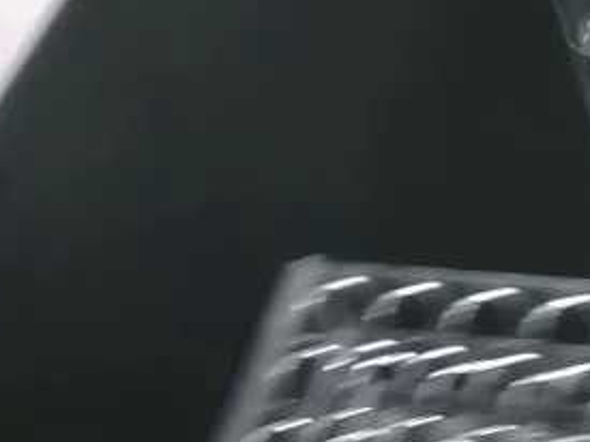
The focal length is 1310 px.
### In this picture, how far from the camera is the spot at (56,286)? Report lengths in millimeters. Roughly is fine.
Looks like 534mm.

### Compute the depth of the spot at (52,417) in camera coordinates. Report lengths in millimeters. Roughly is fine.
489mm, roughly.

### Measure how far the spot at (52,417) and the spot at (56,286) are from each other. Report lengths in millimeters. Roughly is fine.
roughly 65mm

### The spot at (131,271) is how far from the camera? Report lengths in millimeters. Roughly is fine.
The camera is 526mm from the spot at (131,271).

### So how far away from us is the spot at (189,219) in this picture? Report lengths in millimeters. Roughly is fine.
Estimated at 535mm.

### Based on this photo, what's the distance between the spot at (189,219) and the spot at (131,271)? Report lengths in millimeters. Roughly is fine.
It's about 32mm.

